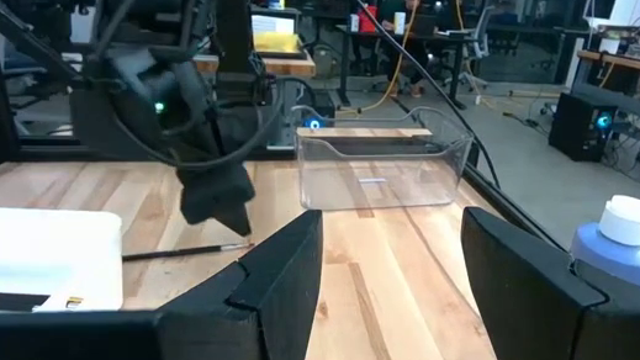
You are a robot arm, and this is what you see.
alignment move for the blue bottle @ (609, 245)?
right by 14.8 centimetres, down by 8.4 centimetres
Give the along-axis distance from the fingertip plane to the blue bottle @ (609, 245).
12.8 centimetres
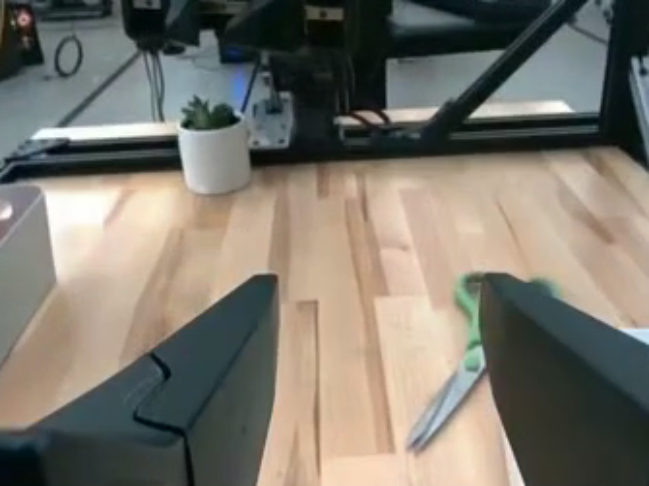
alignment move for the green-handled scissors @ (463, 378)?
right by 7.7 centimetres, down by 19.4 centimetres
Give the along-axis distance from the fingertip plane to the green-handled scissors @ (463, 378).
23.6 centimetres
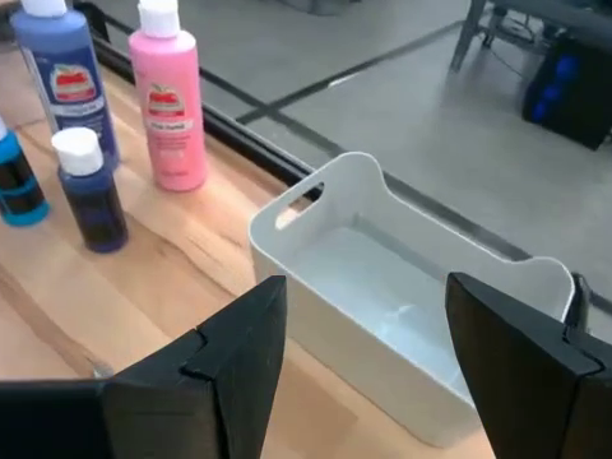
alignment move for the blue bottle @ (50, 26)?
left by 21.9 centimetres, up by 8.7 centimetres
Give the along-axis distance from the fingertip plane to the short dark bottle @ (87, 176).
18.3 centimetres
